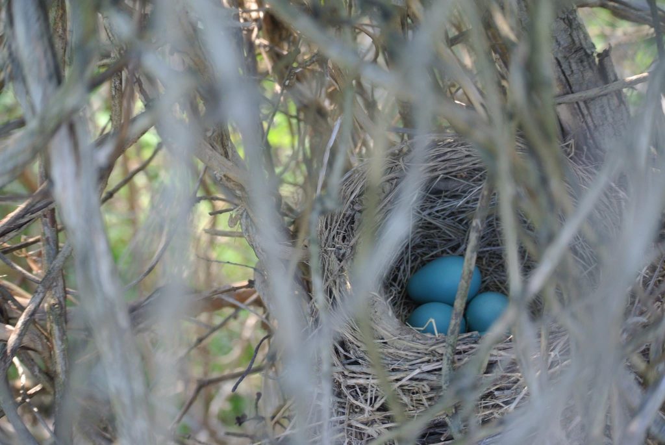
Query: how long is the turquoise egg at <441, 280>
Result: about 3.2 cm
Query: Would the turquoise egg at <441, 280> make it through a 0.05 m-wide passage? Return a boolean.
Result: true
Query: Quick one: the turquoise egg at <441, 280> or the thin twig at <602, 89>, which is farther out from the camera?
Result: the turquoise egg
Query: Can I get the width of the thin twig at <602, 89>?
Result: about 0.3 cm
